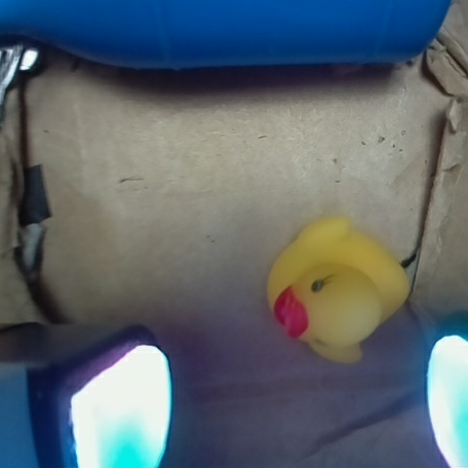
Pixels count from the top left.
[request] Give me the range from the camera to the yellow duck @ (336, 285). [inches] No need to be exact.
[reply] approx. 3 inches
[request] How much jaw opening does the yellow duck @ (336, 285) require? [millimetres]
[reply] approx. 27 millimetres
